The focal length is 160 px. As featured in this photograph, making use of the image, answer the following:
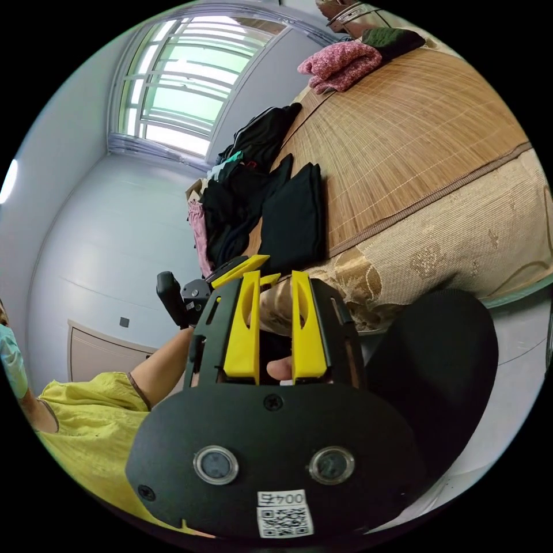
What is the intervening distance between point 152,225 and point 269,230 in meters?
2.498

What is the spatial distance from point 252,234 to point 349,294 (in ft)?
1.880

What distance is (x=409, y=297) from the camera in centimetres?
18.1

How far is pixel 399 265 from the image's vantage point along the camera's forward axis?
0.171m

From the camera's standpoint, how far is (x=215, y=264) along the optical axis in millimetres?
1039

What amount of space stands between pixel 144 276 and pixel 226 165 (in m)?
1.900

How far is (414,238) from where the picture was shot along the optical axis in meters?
0.149

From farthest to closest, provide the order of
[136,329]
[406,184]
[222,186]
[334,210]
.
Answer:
[136,329] → [222,186] → [334,210] → [406,184]

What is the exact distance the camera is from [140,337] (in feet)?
5.047

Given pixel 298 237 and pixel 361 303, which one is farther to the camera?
pixel 298 237

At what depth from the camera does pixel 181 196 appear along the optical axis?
2272mm

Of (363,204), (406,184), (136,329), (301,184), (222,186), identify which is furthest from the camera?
(136,329)

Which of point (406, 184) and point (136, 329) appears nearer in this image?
point (406, 184)

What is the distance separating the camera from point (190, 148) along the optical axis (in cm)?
213.5

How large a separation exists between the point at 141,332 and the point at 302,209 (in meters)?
2.324

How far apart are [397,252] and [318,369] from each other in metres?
0.193

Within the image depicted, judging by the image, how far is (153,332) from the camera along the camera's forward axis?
1657 mm

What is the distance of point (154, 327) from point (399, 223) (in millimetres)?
2416

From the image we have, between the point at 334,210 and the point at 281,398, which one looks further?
the point at 334,210

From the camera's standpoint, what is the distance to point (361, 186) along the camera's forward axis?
23.4 centimetres

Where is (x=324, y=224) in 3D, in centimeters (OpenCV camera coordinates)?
(9.9, -11.5, 30.6)

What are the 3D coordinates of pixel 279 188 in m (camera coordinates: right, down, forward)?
(0.011, -0.332, 0.519)

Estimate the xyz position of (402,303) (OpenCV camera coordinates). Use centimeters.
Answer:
(19.1, 3.3, 19.6)
